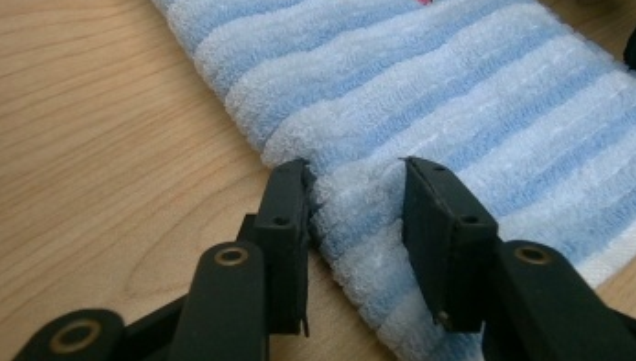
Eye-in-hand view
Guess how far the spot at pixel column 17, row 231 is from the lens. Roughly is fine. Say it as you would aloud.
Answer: Four inches
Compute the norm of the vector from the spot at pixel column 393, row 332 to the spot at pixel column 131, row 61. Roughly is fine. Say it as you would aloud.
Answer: Four inches
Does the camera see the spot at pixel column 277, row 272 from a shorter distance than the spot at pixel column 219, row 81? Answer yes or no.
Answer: Yes
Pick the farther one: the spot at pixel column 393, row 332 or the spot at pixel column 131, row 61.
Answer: The spot at pixel column 131, row 61
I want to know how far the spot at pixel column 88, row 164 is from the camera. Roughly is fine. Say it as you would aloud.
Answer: Four inches
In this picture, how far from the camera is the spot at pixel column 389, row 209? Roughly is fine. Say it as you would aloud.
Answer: Four inches
